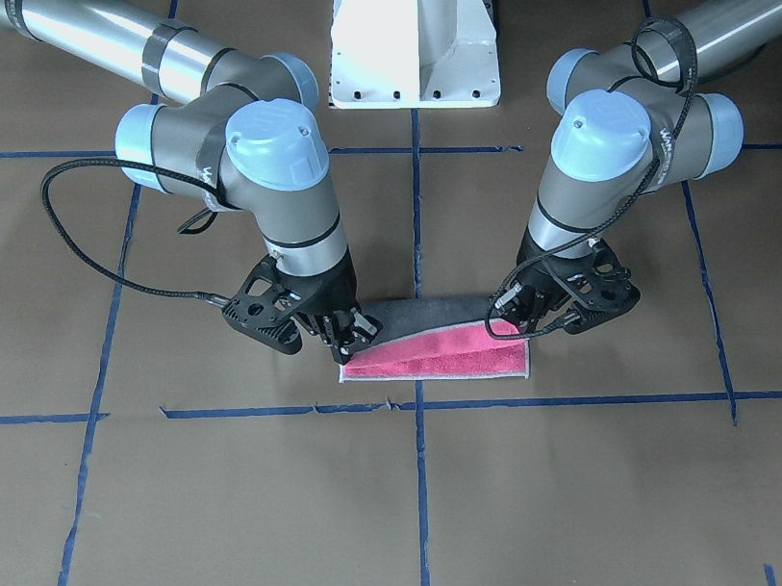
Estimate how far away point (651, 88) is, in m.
0.649
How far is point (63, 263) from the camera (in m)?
0.893
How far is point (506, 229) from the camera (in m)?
0.947
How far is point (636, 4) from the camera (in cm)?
113.9
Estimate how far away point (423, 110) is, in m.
1.024
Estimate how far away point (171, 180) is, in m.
0.584
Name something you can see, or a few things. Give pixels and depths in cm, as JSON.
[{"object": "pink towel", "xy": [426, 339], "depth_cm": 84.2}, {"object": "right black wrist cable", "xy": [201, 223], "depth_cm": 92.6}, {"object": "white pedestal column", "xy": [397, 41], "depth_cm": 100.5}]
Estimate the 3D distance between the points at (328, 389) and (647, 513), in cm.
42.0
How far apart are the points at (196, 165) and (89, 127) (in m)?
0.553
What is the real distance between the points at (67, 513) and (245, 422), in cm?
21.7
